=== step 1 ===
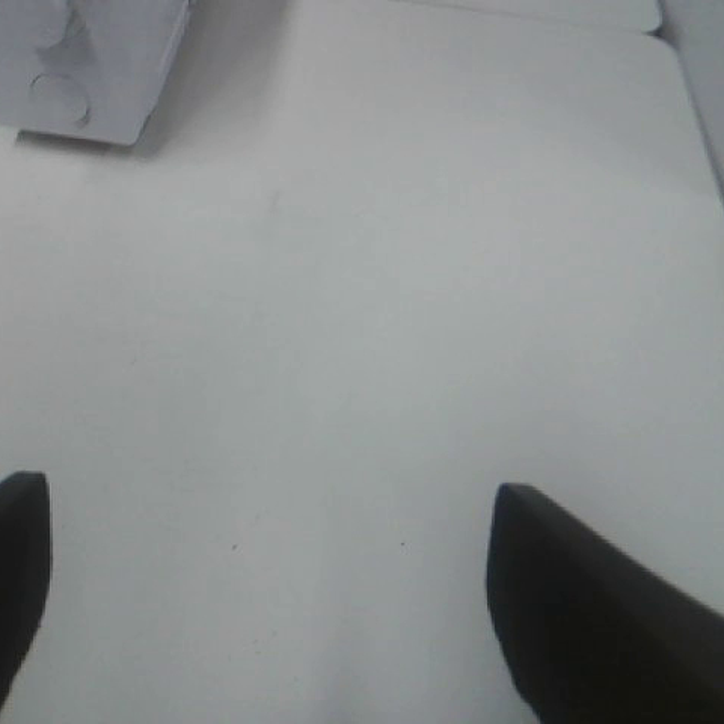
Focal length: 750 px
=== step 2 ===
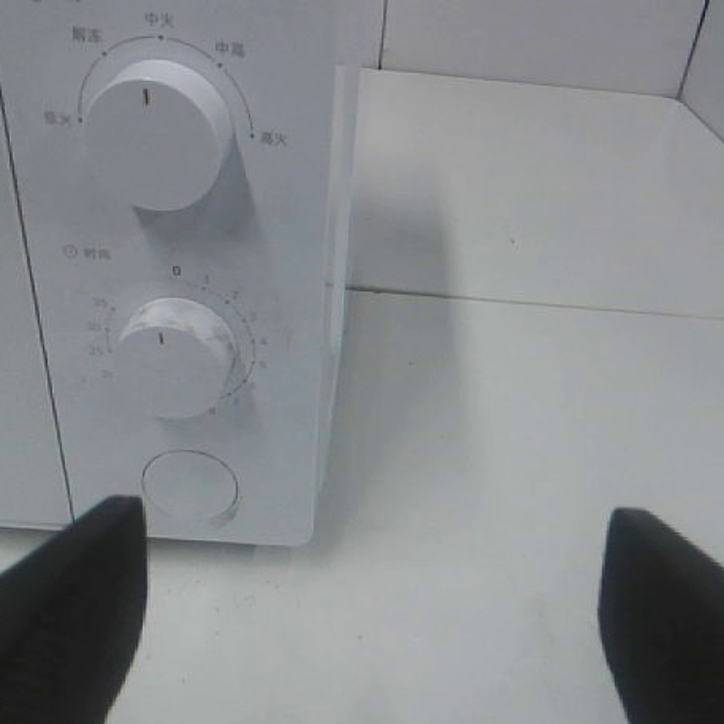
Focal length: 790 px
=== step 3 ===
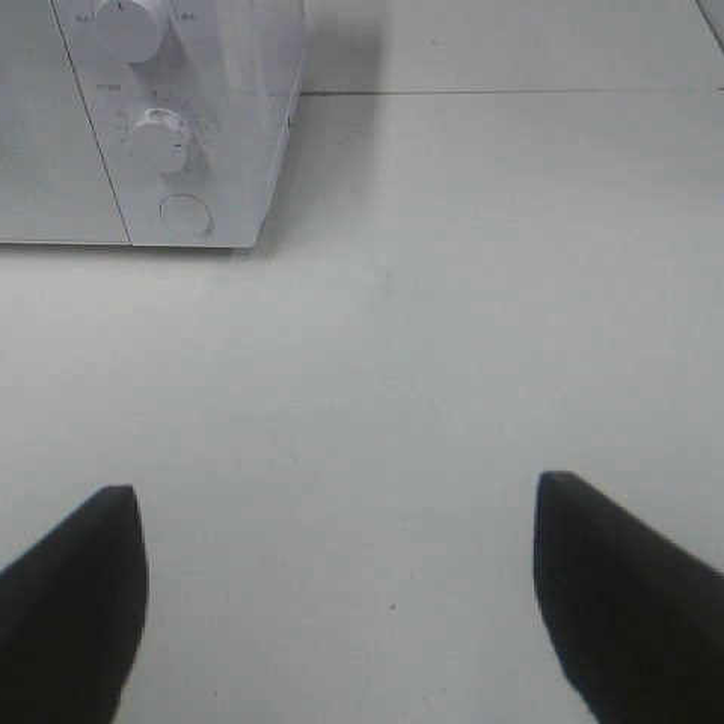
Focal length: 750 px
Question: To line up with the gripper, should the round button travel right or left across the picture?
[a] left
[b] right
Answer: [b] right

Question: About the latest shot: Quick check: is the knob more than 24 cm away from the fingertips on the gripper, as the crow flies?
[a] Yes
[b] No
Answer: [a] Yes

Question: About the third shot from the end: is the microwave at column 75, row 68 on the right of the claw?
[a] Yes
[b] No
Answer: [b] No

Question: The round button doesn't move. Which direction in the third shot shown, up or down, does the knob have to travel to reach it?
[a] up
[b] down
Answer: [b] down

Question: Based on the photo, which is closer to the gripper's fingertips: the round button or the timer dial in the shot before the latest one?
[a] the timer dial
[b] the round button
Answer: [a] the timer dial

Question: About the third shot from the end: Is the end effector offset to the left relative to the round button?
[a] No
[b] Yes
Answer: [a] No

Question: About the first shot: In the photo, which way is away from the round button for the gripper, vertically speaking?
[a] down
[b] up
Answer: [a] down

